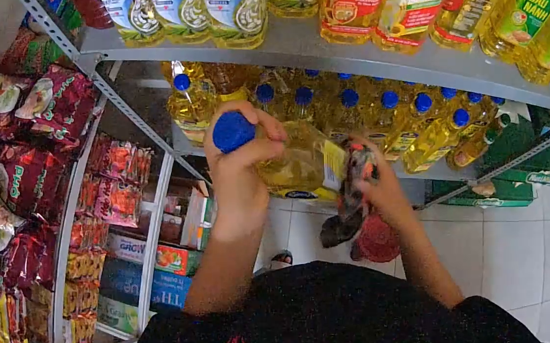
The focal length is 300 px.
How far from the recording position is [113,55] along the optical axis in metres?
0.404

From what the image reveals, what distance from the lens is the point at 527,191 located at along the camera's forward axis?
3.626 feet

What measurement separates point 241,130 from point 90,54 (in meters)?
0.355

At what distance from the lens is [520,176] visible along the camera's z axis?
3.483 ft

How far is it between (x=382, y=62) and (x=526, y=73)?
254 millimetres

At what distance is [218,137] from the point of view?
24.4cm

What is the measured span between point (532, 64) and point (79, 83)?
2.533 ft

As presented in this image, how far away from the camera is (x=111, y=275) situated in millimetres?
1018

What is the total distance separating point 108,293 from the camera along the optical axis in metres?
1.005

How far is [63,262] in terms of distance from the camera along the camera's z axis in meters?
0.475

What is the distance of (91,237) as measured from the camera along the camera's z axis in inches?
30.18

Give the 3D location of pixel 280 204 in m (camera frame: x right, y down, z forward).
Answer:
(0.026, 0.150, 1.355)

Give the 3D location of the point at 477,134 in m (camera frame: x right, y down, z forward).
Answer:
(0.522, -0.084, 0.649)

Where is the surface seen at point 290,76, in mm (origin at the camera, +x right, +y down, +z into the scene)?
(32, -199, 609)

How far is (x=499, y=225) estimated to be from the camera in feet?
3.918
